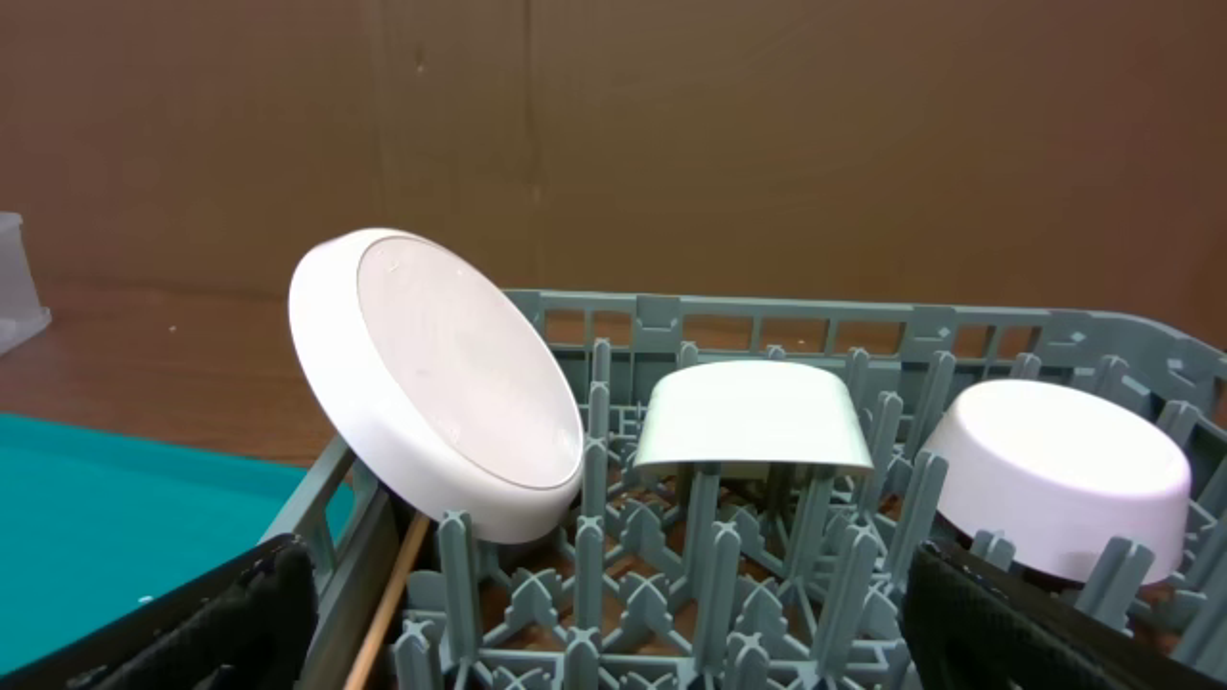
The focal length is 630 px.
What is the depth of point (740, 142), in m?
0.565
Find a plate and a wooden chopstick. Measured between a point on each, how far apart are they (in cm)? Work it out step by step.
Plate: pixel (451, 384), depth ≈ 28.8 cm
Wooden chopstick: pixel (393, 587), depth ≈ 28.7 cm
Offset in the image plane ≈ 9.8 cm
Depth offset = 28.8 - 28.7 = 0.1 cm
Distance = √(offset in the image plane² + depth offset²) = √(9.8² + 0.1²) = 9.8 cm
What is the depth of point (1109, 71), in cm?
51.1
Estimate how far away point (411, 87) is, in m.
0.572
